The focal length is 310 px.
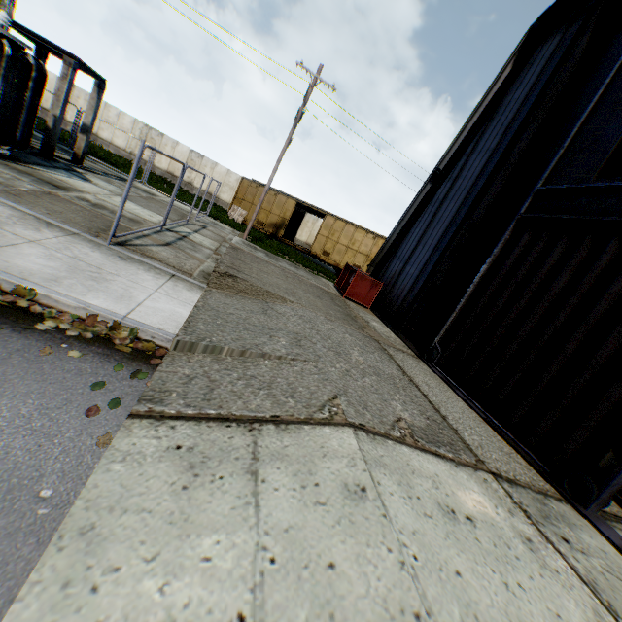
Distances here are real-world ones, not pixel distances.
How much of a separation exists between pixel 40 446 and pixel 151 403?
97cm

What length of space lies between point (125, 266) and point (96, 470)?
14.5 feet

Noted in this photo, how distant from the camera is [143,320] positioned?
4430 mm

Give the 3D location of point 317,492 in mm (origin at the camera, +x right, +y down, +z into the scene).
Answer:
(53, 1514, 2598)

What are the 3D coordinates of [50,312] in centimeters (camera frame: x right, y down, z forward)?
(-325, 2, 387)

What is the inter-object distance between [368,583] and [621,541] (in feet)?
14.4

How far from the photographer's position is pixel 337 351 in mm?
5727

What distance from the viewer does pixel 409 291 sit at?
36.6 ft

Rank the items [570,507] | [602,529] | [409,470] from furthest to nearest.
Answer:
[570,507] → [602,529] → [409,470]

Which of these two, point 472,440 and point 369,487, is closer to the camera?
point 369,487

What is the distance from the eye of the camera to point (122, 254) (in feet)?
21.0

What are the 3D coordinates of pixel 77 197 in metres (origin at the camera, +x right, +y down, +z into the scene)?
(-6.51, -3.15, 8.66)

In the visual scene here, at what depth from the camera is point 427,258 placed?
36.1 feet

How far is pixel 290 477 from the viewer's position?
8.82 ft

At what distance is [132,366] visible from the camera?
12.3 feet

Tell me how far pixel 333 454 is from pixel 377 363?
3.39 metres

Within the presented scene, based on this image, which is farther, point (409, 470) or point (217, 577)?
point (409, 470)

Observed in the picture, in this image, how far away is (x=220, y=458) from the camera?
276 centimetres

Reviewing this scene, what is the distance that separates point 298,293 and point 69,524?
7.04 metres

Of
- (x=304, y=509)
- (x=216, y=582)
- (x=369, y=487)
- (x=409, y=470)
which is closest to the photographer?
(x=216, y=582)

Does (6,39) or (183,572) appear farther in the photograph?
(6,39)

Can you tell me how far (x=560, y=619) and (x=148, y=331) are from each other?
502cm

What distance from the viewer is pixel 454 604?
2053 mm
